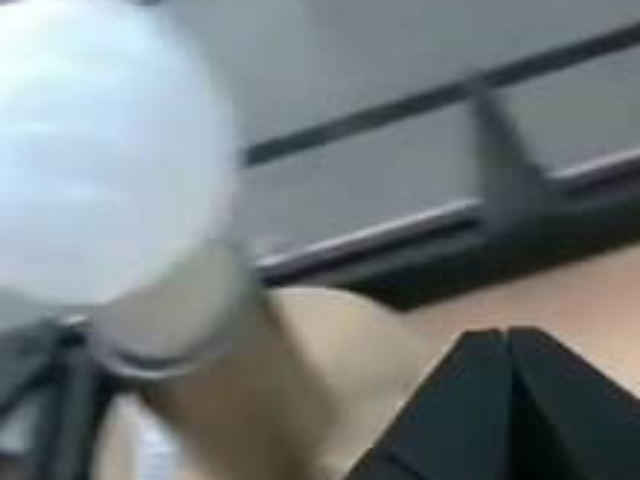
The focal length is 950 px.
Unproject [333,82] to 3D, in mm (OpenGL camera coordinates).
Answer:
(33, 345, -2071)

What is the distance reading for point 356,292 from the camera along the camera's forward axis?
11.61 inches

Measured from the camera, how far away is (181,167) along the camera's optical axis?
0.563 feet

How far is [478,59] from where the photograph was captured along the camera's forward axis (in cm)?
193.8

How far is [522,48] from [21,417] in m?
1.75

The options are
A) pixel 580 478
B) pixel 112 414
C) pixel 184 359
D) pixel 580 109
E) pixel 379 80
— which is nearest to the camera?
pixel 580 478

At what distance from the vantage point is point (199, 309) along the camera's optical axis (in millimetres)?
194

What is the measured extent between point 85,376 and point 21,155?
0.498 feet

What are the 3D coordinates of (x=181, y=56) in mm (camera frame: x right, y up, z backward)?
(-25, 34, -177)

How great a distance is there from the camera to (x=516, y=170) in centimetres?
28.6

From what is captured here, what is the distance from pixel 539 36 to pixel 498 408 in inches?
76.48

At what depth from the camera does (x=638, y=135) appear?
1.58 metres

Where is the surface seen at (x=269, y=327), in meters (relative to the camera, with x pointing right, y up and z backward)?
(-0.011, -0.019, -0.213)

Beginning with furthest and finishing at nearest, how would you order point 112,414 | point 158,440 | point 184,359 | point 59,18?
point 112,414 → point 158,440 → point 184,359 → point 59,18

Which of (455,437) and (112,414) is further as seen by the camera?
(112,414)

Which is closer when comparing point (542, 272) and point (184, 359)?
point (184, 359)

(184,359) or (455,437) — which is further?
(184,359)

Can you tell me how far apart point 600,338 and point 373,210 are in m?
1.43

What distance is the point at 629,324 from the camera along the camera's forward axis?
265mm

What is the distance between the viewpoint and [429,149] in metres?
1.77

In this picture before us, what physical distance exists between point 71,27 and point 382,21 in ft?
6.86

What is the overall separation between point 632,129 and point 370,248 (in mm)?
1420

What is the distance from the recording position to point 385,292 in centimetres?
29.5
